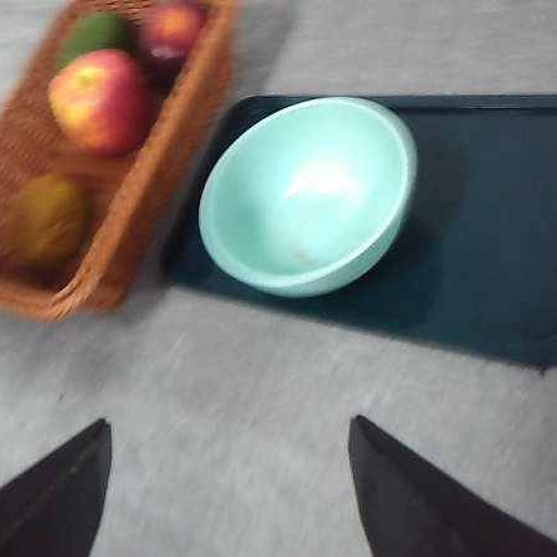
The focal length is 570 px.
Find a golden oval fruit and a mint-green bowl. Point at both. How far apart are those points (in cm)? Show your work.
Golden oval fruit: pixel (50, 218), depth ~ 42.8 cm
Mint-green bowl: pixel (308, 194), depth ~ 37.5 cm
Offset across the image ~ 18.7 cm
Depth offset = 42.8 - 37.5 = 5.3 cm
Straight-line distance = sqrt(offset across the image**2 + depth offset**2) = sqrt(18.7**2 + 5.3**2) = 19.4 cm
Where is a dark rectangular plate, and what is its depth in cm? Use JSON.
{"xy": [519, 226], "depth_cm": 31.0}
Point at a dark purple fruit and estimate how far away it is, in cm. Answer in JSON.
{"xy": [174, 28], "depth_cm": 41.6}
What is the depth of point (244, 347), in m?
0.357
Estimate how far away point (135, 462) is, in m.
0.355
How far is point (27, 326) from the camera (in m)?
0.449
